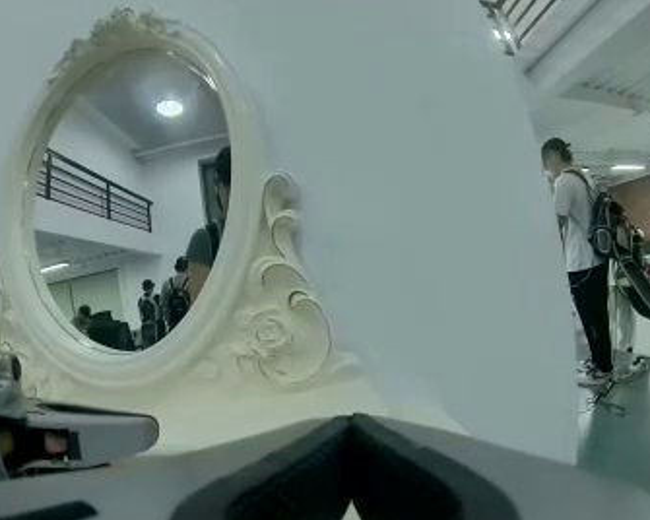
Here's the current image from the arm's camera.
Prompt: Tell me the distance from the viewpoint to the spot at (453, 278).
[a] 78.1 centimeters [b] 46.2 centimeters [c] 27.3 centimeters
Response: b

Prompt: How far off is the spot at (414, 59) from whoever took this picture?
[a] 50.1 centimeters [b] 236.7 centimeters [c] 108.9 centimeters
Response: a

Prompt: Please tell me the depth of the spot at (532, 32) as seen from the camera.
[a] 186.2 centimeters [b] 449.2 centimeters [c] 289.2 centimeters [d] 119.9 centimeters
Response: a

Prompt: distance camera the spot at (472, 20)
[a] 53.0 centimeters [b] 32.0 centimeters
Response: a

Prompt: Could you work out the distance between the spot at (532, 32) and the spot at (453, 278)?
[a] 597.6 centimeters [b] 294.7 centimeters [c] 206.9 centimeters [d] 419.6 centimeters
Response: b

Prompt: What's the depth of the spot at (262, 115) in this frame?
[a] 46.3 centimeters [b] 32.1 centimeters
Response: a

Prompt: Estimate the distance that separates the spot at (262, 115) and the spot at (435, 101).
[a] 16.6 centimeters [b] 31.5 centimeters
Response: b

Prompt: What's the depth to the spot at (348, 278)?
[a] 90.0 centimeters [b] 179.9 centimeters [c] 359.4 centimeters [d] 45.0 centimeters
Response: d

